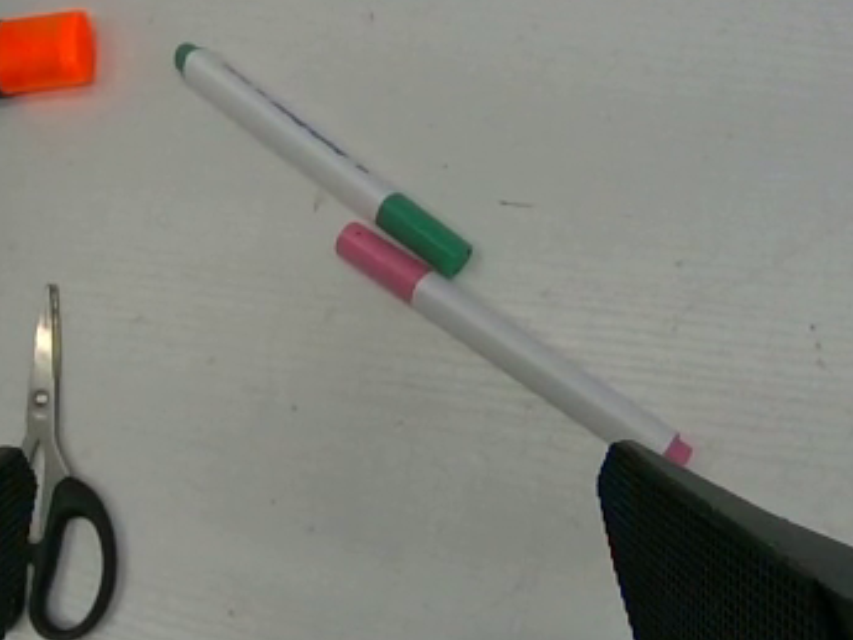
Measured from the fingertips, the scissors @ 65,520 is 190 mm away.
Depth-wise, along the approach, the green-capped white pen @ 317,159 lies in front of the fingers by 163 mm.
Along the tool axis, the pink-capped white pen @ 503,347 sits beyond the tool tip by 102 mm.
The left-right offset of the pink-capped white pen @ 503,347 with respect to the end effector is 55 mm right.
